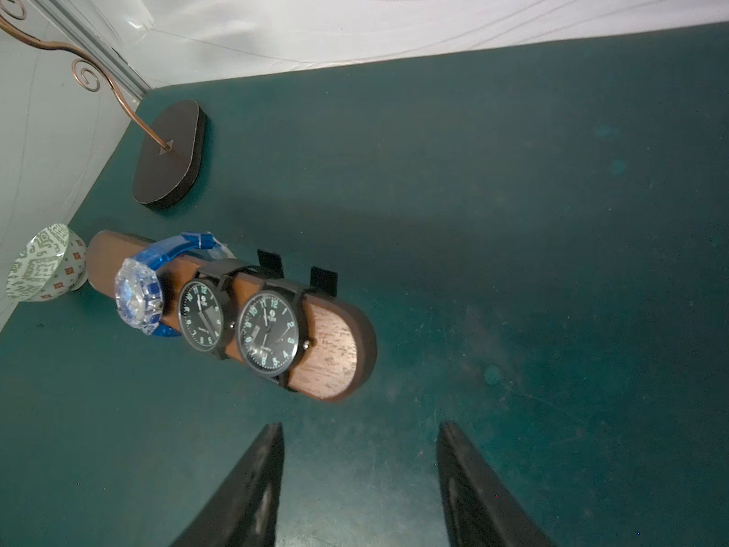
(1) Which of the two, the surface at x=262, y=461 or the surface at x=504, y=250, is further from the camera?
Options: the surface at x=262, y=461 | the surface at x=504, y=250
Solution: the surface at x=504, y=250
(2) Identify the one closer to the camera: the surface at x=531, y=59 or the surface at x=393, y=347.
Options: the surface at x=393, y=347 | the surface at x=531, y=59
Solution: the surface at x=393, y=347
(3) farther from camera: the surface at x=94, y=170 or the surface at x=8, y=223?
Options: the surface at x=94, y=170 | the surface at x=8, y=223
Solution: the surface at x=94, y=170
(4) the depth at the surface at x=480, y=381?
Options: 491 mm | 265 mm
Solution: 265 mm
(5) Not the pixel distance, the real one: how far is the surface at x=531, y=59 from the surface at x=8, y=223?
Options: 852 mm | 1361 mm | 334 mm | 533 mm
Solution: 852 mm
